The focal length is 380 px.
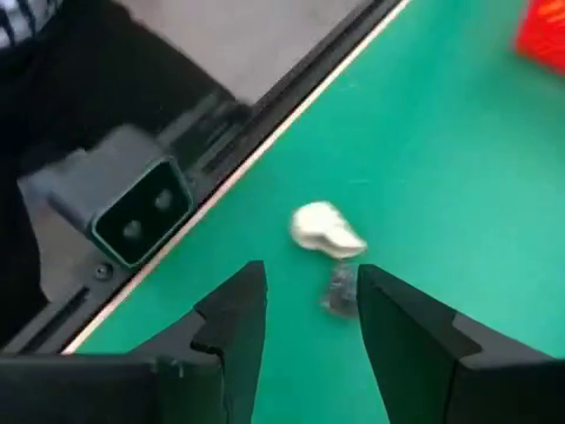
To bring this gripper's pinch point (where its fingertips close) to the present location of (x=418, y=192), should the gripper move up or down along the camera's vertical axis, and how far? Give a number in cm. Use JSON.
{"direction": "up", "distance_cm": 2.9}

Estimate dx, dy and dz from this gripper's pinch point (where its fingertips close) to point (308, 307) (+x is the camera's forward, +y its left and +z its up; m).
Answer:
(0.069, -0.003, -0.026)

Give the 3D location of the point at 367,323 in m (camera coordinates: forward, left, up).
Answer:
(0.093, -0.021, -0.027)

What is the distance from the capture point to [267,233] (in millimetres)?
194

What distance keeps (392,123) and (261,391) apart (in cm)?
16.2

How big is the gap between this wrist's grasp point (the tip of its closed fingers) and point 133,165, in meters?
0.086

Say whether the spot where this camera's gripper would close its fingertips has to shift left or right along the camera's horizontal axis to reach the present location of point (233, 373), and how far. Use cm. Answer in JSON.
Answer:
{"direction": "left", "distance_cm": 1.8}

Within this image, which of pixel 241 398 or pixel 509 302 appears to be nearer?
pixel 241 398

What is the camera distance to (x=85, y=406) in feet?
0.115

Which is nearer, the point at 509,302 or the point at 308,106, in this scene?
the point at 509,302

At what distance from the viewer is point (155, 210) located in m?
0.162

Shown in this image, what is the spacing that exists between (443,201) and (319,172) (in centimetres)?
6.8

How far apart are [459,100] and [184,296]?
0.197 metres

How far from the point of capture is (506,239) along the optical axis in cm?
19.6

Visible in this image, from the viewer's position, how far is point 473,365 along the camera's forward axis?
0.054 metres

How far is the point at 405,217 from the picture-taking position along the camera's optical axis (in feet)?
0.656

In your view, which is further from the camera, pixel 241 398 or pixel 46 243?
pixel 46 243

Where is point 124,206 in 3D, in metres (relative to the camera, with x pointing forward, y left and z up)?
(0.147, 0.061, 0.002)

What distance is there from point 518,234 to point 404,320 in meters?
0.159

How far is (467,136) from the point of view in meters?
0.224

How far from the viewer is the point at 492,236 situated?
19.7cm

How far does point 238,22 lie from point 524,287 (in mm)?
232

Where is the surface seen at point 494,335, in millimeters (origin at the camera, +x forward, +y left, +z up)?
(64, -36, -21)

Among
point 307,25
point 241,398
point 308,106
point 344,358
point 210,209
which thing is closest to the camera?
point 241,398

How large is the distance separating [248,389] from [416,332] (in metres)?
0.038

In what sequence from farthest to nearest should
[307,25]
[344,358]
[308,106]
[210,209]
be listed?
[307,25] → [308,106] → [210,209] → [344,358]

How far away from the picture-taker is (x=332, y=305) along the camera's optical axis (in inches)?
6.96
